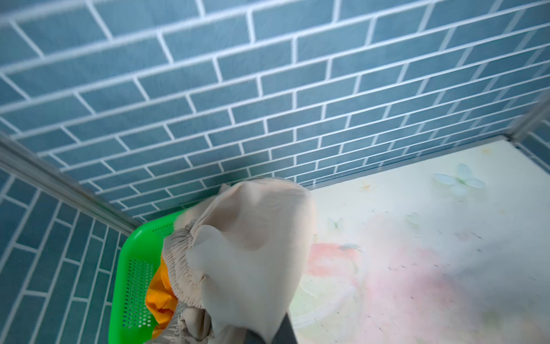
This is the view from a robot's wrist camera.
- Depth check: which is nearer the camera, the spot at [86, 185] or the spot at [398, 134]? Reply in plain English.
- the spot at [86, 185]
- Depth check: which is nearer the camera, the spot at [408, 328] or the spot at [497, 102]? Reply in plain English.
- the spot at [408, 328]
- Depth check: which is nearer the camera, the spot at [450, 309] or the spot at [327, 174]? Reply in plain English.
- the spot at [450, 309]
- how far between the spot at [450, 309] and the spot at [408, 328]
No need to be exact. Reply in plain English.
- Approximately 10 centimetres.
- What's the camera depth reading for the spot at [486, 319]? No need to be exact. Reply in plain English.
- Approximately 39 centimetres.
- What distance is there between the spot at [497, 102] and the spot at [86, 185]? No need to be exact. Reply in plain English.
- That's roughly 100 centimetres.
